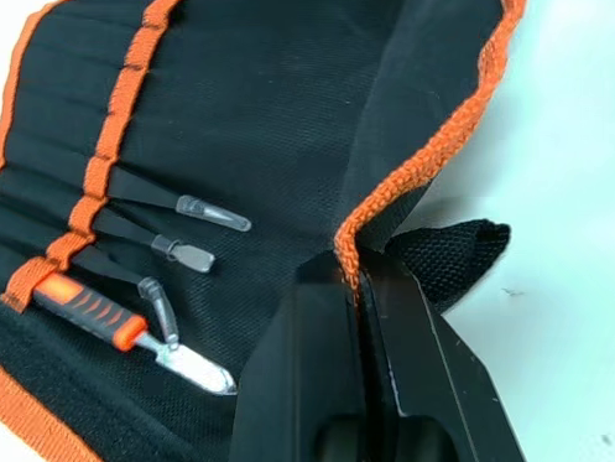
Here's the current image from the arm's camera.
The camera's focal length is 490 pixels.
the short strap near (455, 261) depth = 10 cm
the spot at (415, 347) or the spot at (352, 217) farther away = the spot at (352, 217)
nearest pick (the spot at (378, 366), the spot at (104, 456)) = the spot at (378, 366)
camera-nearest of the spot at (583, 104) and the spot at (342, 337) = the spot at (342, 337)
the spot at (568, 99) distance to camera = 11 cm
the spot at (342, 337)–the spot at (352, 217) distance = 3 cm
